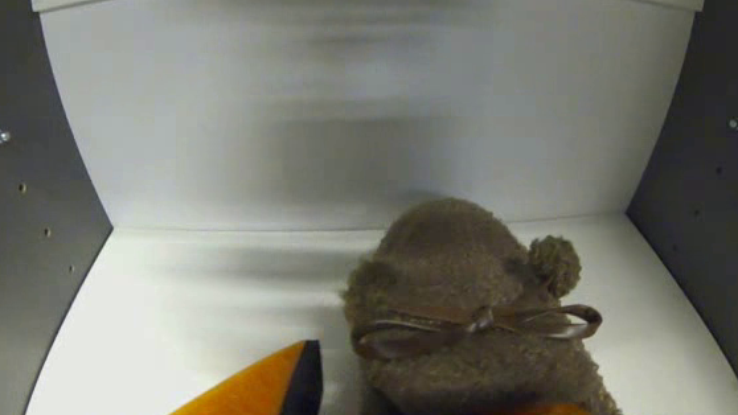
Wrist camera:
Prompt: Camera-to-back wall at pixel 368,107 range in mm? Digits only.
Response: 199

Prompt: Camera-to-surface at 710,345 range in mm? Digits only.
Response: 171

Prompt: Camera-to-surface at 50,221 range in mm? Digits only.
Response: 182

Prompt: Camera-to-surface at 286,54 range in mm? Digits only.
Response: 178

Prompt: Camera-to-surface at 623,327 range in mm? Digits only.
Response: 191

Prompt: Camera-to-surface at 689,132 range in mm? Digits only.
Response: 190

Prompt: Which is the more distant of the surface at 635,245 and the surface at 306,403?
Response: surface at 635,245

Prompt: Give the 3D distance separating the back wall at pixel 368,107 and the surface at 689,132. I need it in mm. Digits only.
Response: 179

